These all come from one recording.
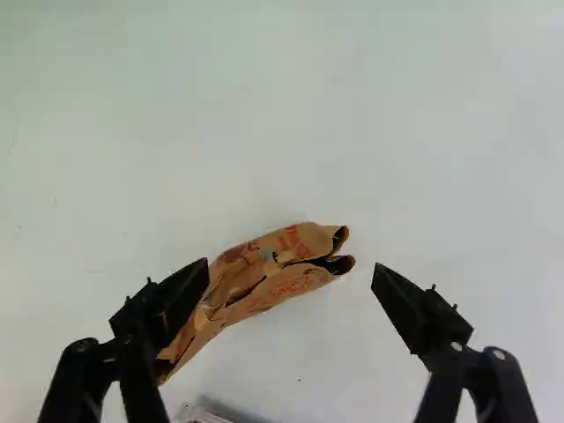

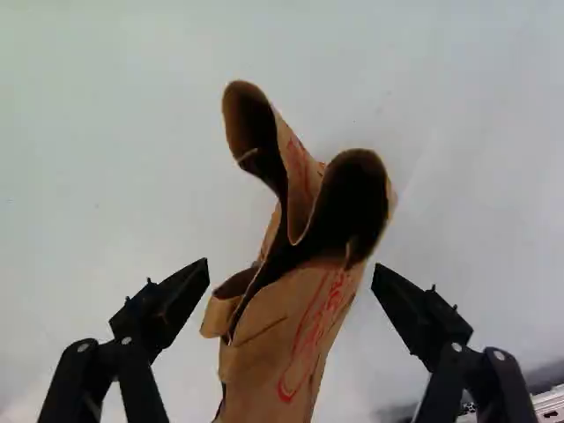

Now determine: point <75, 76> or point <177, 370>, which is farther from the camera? point <177, 370>
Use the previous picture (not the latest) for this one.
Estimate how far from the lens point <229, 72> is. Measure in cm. 67.8
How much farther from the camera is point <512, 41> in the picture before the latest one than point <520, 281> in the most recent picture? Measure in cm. 30.6
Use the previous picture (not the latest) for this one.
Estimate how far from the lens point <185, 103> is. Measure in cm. 67.3
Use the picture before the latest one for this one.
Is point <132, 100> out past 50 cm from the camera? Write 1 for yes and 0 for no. 1
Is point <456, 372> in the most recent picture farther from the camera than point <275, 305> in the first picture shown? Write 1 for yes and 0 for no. 0
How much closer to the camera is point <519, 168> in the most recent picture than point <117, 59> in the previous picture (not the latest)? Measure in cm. 34.5
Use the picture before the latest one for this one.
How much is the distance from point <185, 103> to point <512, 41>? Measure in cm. 113.6
